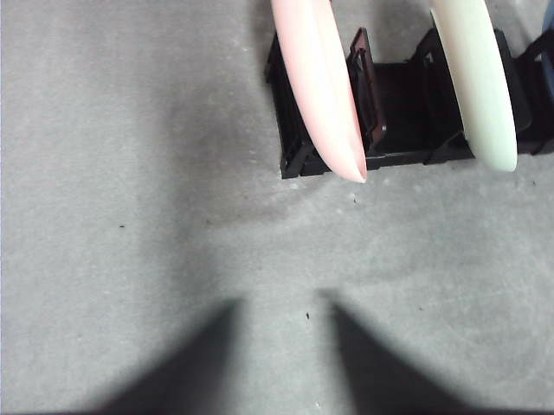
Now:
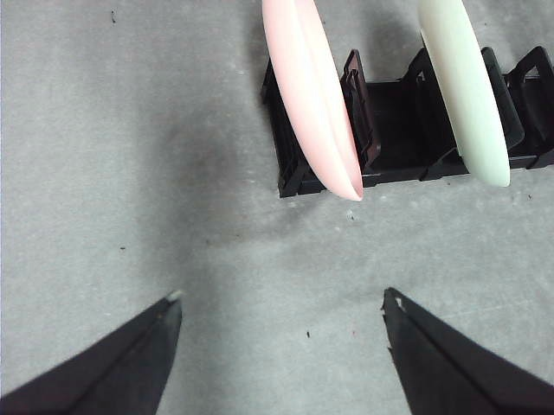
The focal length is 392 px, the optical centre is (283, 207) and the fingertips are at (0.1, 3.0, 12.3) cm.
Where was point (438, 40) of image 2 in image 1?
[450, 20]
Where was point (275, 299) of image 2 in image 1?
[275, 280]
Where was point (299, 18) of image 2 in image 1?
out of view
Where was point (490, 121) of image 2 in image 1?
[499, 104]
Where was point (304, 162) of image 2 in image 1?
[308, 143]
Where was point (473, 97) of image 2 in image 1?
[483, 79]
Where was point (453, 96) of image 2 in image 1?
[462, 78]
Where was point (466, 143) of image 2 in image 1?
[473, 128]
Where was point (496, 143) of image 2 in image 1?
[504, 126]
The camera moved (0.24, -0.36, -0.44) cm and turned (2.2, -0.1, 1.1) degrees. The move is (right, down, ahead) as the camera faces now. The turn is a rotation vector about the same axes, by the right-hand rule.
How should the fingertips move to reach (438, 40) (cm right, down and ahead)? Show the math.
Same point in image 1: (450, 20)
Lens distortion: small
Corrected for the turn = (450, 20) rotated by (-2.2, 0.1, -1.1) degrees = (444, 35)
Parallax in x = 444 - 438 = 6 px, too small to triangulate
Estimated depth ~ 30.0 cm
Right of the camera = (x - centre x) * depth / focal length = (438 - 283) * 30.0 / 392 = 11.9 cm
Down from the camera = (y - centre y) * depth / focal length = (40 - 207) * 30.0 / 392 = -12.8 cm
Offset = (right, down, depth) - fingertips = (11.9, -12.8, 30.0) - (0.1, 3.0, 12.3) = (11.8, -15.8, 17.7) cm
Would the fingertips close on that exact spot? no
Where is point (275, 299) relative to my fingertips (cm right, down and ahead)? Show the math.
Same point in image 1: (275, 280)
Lens distortion: small
Corrected for the turn = (275, 280) rotated by (-2.2, 0.1, -1.1) degrees = (277, 296)
Parallax in y = 296 - 299 = -3 px, too small to triangulate
Estimated depth ~ 35.6 cm
Right of the camera = (x - centre x) * depth / focal length = (275 - 283) * 35.6 / 392 = -0.7 cm
Down from the camera = (y - centre y) * depth / focal length = (299 - 207) * 35.6 / 392 = 8.4 cm
Offset = (right, down, depth) - fingertips = (-0.7, 8.4, 35.6) - (0.1, 3.0, 12.3) = (-0.8, 5.4, 23.3) cm
Would the fingertips close on that exact spot? no
